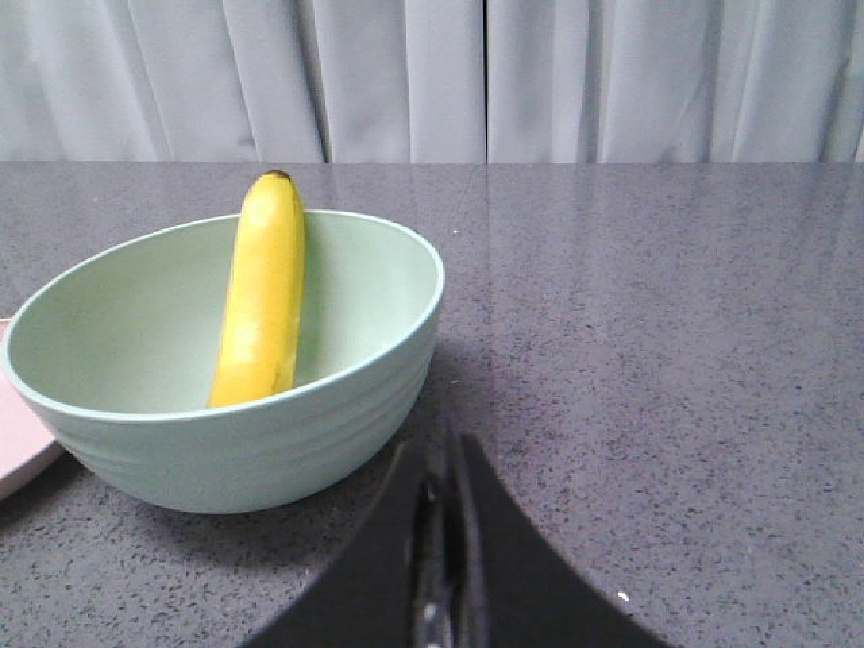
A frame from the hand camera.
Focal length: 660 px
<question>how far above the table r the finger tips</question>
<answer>157 millimetres</answer>
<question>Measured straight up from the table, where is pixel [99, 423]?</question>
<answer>95 millimetres</answer>
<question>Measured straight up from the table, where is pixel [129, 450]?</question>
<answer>81 millimetres</answer>
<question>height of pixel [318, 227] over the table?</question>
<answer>89 millimetres</answer>
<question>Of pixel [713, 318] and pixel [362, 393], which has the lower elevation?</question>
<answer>pixel [713, 318]</answer>
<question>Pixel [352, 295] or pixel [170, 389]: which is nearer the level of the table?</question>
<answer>pixel [170, 389]</answer>
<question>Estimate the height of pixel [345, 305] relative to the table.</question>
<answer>44 millimetres</answer>
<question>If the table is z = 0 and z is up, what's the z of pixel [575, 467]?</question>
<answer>0 millimetres</answer>
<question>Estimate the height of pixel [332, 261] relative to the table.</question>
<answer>70 millimetres</answer>
